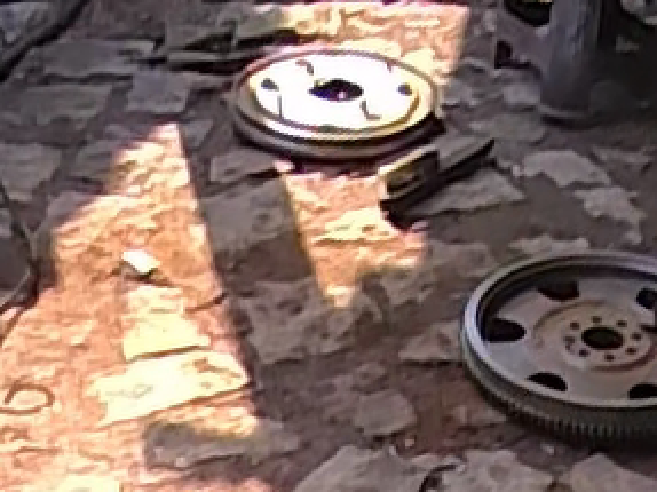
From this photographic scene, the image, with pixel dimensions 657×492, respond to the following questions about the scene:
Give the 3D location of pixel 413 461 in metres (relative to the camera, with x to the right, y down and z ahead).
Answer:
(0.087, 0.221, 1.310)

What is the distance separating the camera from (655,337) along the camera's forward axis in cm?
141.9

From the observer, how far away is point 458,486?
127.0 cm

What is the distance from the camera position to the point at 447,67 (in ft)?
7.227

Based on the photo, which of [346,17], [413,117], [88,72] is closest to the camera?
[413,117]

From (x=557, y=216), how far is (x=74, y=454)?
0.696 m

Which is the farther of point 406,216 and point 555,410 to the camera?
point 406,216

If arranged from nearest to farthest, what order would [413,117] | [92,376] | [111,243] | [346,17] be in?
[92,376]
[111,243]
[413,117]
[346,17]

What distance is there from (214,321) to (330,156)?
1.293 feet

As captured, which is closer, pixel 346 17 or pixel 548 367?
pixel 548 367

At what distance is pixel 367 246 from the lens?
165.1 cm

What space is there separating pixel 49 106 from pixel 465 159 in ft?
2.141

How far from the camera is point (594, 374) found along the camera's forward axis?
1.383 meters

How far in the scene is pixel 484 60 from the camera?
6.908ft

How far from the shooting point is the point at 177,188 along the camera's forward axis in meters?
1.782

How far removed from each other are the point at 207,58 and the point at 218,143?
300mm

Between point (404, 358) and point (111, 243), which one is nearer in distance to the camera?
point (404, 358)

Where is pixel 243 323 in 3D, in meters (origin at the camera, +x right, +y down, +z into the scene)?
(-0.099, 0.091, 1.513)

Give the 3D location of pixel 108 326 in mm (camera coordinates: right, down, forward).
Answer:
(-256, 94, 1522)

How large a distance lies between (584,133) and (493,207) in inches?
10.54

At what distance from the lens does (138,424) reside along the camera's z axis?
53.81 inches

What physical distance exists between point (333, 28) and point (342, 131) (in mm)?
441

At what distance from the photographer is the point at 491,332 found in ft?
4.680
